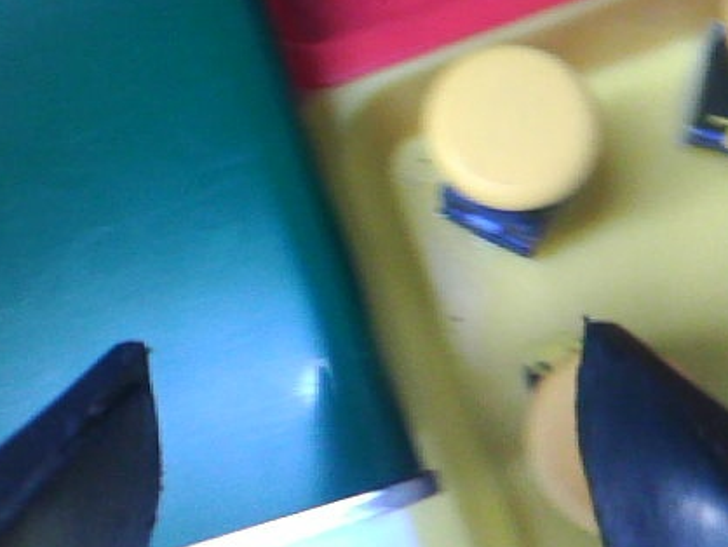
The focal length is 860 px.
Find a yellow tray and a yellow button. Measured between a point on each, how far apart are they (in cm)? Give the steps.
Yellow tray: at (669, 249), depth ≈ 25.4 cm
Yellow button: at (511, 124), depth ≈ 19.2 cm
Difference across the image ≈ 6.7 cm
Depth difference = 25.4 - 19.2 = 6.2 cm
Total distance = sqrt(difference across the image^2 + depth difference^2) = sqrt(6.7^2 + 6.2^2) = 9.1 cm
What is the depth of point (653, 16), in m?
0.254
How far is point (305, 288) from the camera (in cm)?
20.0
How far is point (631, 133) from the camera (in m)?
0.264
